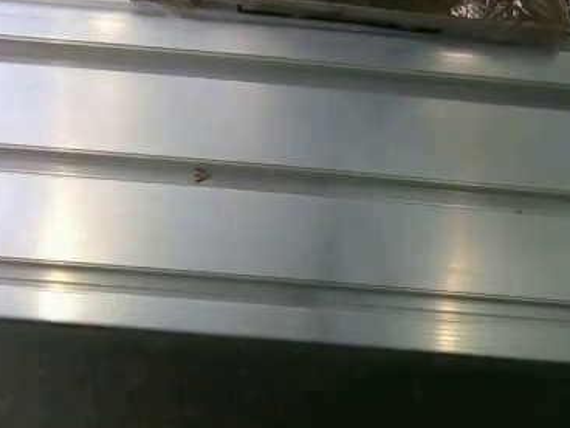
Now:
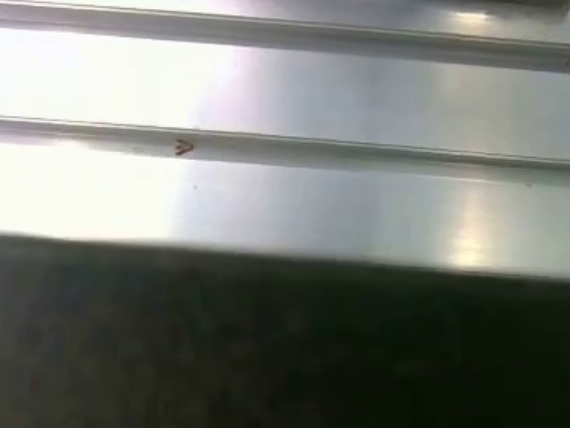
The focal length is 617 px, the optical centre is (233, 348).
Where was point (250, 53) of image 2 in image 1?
[265, 89]
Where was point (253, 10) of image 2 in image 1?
[268, 49]
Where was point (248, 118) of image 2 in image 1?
[264, 149]
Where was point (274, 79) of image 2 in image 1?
[289, 114]
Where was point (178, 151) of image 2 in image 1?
[197, 179]
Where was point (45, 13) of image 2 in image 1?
[75, 50]
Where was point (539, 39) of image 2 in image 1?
[532, 78]
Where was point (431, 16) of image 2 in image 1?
[432, 56]
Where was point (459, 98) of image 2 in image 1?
[458, 132]
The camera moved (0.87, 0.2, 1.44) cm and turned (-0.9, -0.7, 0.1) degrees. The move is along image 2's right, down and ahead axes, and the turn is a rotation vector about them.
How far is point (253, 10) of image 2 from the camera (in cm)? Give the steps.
In image 1: (268, 49)
Lens distortion: small
With the camera's turn undone = (268, 49) rotated by (0.9, 0.7, -0.1) degrees = (275, 37)
Disparity in y = 37 - 10 = 27 px
Pixels from centre = 37 - 348 = -311 px
Depth = (focal length * move down - pixels from centre * move ahead) / disparity = (617 * 0.2 - (-311) * 1.44) / 27 = (123.4 - (-447.84)) / 27 = 571.24 / 27 = 21.2 cm
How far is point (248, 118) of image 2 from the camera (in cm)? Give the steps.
In image 1: (264, 149)
Lens distortion: small
With the camera's turn undone = (264, 149) rotated by (0.9, 0.7, -0.1) degrees = (271, 138)
Disparity in x = 271 - 248 = 23 px
Pixels from centre = 271 - 233 = 38 px
Depth = (focal length * move right - pixels from centre * move ahead) / disparity = (617 * 0.87 - 38 * 1.44) / 23 = (536.79 - 54.72) / 23 = 482.07 / 23 = 21.0 cm
